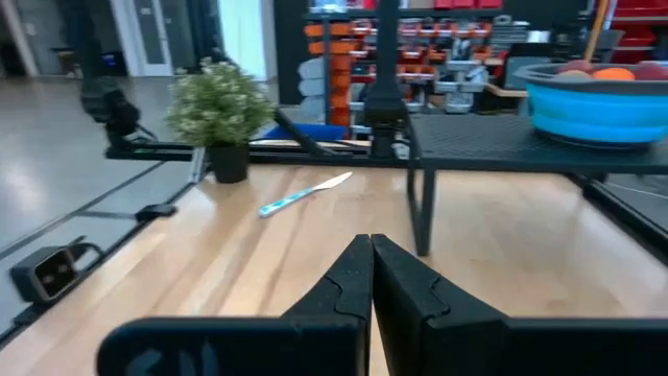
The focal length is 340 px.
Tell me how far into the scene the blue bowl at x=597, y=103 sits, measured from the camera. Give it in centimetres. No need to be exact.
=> roughly 36 cm
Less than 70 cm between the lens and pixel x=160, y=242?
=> yep
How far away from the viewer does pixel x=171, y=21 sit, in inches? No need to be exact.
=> roughly 183 in
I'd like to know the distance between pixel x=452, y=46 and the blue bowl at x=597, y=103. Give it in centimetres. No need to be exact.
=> roughly 199 cm
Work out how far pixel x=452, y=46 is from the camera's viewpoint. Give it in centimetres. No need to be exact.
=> roughly 213 cm
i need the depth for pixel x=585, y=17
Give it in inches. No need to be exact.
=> roughly 152 in
